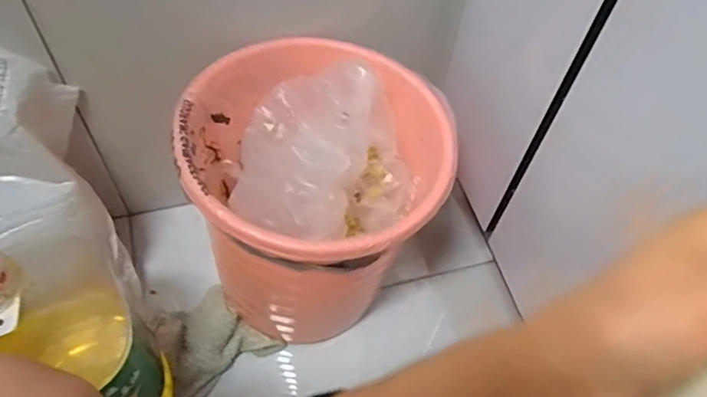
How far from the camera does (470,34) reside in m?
0.680

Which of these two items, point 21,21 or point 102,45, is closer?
point 21,21

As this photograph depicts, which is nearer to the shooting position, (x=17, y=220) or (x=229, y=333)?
(x=17, y=220)

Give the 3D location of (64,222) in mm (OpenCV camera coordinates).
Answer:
(-297, 25, 602)

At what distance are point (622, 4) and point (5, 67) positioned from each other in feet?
1.650

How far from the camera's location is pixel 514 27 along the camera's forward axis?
65.1cm

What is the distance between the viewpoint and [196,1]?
0.589 meters

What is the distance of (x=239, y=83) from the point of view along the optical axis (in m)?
0.591

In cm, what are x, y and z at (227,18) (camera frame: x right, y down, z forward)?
(-13.5, -19.2, 62.8)

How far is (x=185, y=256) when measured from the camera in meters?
0.792

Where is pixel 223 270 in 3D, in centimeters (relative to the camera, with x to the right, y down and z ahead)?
(-14.5, 8.1, 65.4)

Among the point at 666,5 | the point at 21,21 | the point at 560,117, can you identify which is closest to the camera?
the point at 666,5

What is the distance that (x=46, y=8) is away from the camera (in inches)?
21.45

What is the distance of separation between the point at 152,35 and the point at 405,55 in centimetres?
29.0

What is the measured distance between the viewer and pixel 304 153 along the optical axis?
1.677 ft

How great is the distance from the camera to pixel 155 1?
573mm

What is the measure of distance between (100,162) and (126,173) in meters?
0.040

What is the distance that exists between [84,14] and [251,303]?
34.9 cm

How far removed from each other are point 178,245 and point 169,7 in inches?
13.04

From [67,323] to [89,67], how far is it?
280 millimetres

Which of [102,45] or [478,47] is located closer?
[102,45]

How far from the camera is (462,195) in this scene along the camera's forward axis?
797 millimetres

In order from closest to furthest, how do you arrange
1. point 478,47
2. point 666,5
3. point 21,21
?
point 666,5
point 21,21
point 478,47
